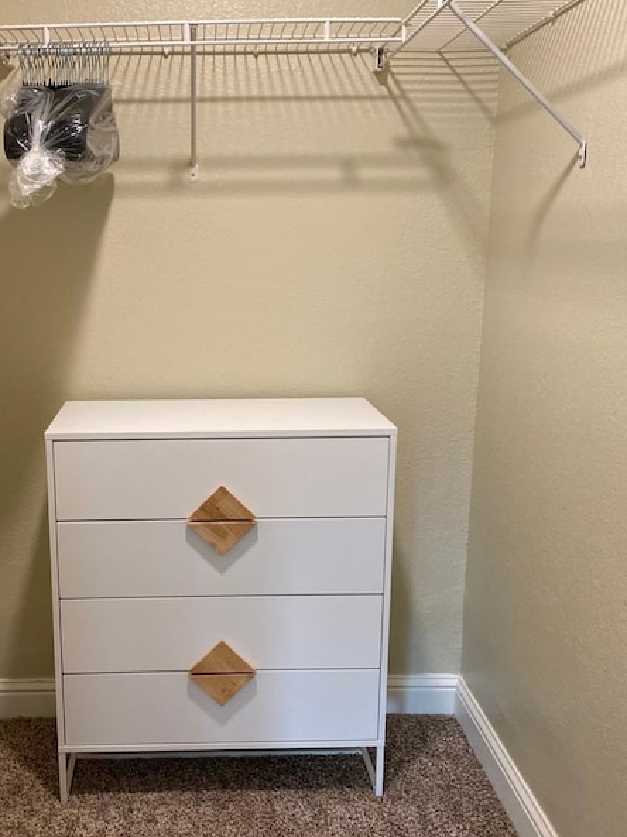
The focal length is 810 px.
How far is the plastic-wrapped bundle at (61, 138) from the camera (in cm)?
158.9
